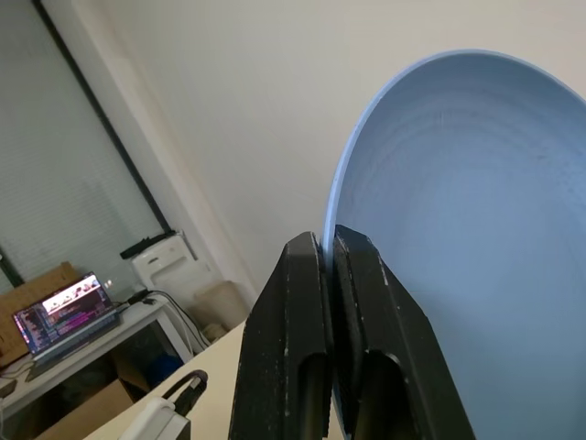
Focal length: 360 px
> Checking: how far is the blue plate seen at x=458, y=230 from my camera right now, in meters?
0.140 m.
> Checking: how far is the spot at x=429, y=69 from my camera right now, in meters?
0.128 m.
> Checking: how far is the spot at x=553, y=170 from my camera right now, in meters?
0.164 m.
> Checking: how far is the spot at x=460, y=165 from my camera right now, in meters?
0.145 m.
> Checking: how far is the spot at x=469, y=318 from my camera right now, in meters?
0.130 m.
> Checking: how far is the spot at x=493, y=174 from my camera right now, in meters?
0.153 m.
